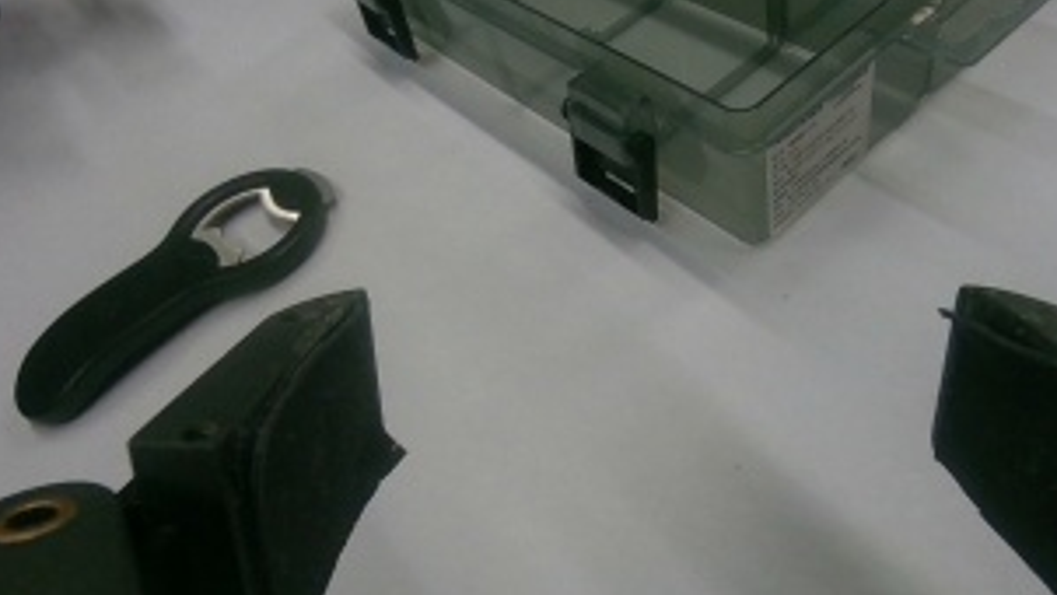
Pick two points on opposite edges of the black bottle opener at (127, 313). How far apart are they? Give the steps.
Actual span ~ 9.7 cm
Edge pixels: (15, 389), (323, 182)
Span in pixels = sqrt((323 - 15)**2 + (389 - 182)**2) = 371 px
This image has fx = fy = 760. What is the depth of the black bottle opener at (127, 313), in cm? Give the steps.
Depth = focal length * actual span / span in pixels = 760 * 9.7 / 371 = 19.9 cm
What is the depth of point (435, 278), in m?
0.196
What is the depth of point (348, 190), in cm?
22.6
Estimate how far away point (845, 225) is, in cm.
17.8
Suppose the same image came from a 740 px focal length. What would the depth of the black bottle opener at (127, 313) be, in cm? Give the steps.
Depth = focal length * actual span / span in pixels = 740 * 9.7 / 371 = 19.3 cm
